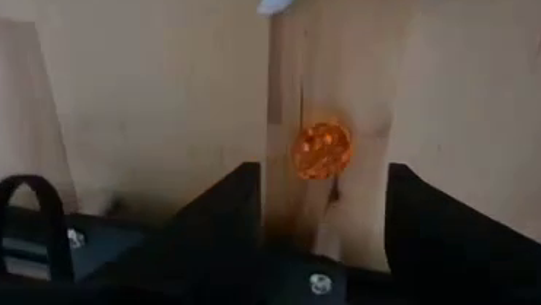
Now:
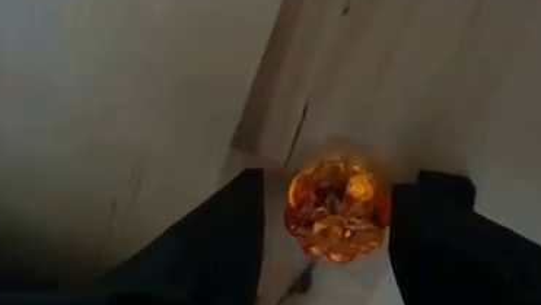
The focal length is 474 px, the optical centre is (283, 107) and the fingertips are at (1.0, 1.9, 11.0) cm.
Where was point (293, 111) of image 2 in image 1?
[295, 94]
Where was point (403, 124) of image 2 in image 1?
[355, 89]
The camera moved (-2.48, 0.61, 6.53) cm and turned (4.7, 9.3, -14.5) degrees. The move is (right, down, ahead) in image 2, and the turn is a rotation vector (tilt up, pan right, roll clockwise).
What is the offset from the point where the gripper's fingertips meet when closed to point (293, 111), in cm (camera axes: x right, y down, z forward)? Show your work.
Same point in image 1: (295, 94)
Lens distortion: small
With the camera's turn undone = (295, 94) rotated by (-4.7, -9.3, 14.5) degrees = (216, 126)
Disparity in x = 216 - 293 = -77 px
Pixels from centre = 216 - 283 = -67 px
Depth = (focal length · move right - pixels from centre · move ahead) / disparity = (474 · (-2.48) - (-67) · 6.53) / (-77) = (-1175.52 - (-437.51)) / (-77) = -738.01 / (-77) = 9.6 cm
Right of the camera = (x - centre x) · depth / focal length = (293 - 283) · 9.6 / 474 = 0.2 cm
Down from the camera = (y - centre y) · depth / focal length = (111 - 107) · 9.6 / 474 = 0.1 cm
From the fingertips = (right, down, depth) - fingertips = (0.2, 0.1, 9.6) - (1.0, 1.9, 11.0) = (-0.8, -1.8, -1.4) cm
If I closed now, would that point be between the fingertips? no
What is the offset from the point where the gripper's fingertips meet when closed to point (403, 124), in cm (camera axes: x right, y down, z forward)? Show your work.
Same point in image 1: (355, 89)
Lens distortion: small
With the camera's turn undone = (355, 89) rotated by (-4.7, -9.3, 14.5) degrees = (276, 136)
Disparity in x = 276 - 403 = -127 px
Pixels from centre = 276 - 283 = -7 px
Depth = (focal length · move right - pixels from centre · move ahead) / disparity = (474 · (-2.48) - (-7) · 6.53) / (-127) = (-1175.52 - (-45.71)) / (-127) = -1129.81 / (-127) = 8.9 cm
Right of the camera = (x - centre x) · depth / focal length = (403 - 283) · 8.9 / 474 = 2.3 cm
Down from the camera = (y - centre y) · depth / focal length = (124 - 107) · 8.9 / 474 = 0.3 cm
From the fingertips = (right, down, depth) - fingertips = (2.3, 0.3, 8.9) - (1.0, 1.9, 11.0) = (1.3, -1.6, -2.1) cm
If I closed now, would that point be between the fingertips? no
